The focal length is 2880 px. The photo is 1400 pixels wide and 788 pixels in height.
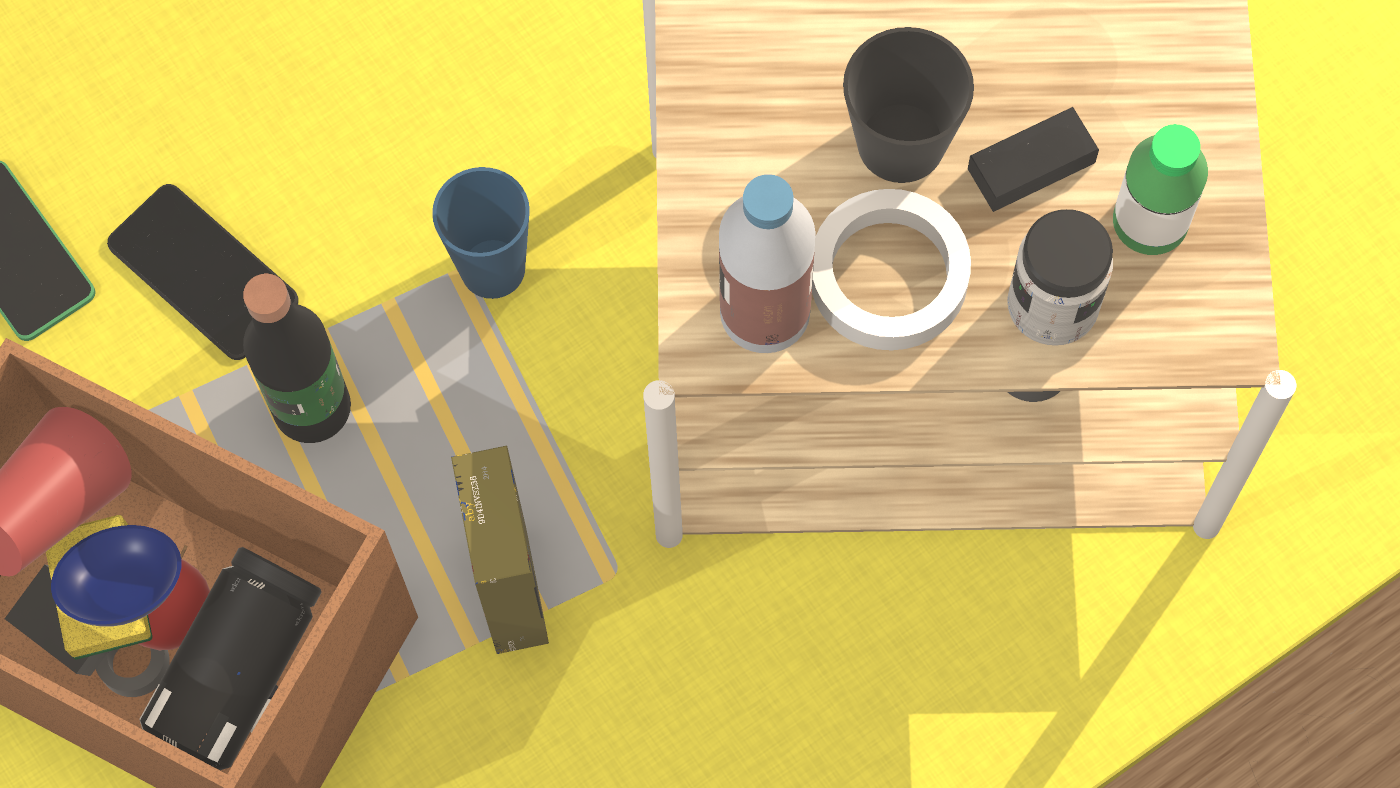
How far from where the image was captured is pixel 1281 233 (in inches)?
88.04

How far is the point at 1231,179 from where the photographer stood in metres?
1.913

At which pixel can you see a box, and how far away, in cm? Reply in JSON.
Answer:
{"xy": [499, 549], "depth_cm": 195.9}

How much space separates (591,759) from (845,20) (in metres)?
0.569

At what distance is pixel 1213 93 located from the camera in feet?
6.347

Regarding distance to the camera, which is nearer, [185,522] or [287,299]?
[287,299]

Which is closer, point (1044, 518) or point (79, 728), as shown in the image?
point (79, 728)

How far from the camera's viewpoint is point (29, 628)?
2083 mm

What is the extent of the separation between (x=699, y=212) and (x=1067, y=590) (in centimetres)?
44.7

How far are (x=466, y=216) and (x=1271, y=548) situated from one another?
65.5 cm

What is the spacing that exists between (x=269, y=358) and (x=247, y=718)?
25.3cm

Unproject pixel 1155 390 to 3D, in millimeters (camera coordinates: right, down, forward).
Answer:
(320, -2, 2026)

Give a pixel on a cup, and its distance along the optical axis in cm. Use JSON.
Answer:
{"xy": [906, 101], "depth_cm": 192.6}

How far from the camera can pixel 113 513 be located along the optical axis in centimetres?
216.7

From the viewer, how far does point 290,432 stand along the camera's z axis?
217.1cm

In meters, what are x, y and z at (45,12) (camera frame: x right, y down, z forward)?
(-0.525, -0.306, 2.313)

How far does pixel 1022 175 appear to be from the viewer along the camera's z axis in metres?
1.891

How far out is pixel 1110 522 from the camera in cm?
215.3

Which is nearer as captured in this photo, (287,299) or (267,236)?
(287,299)
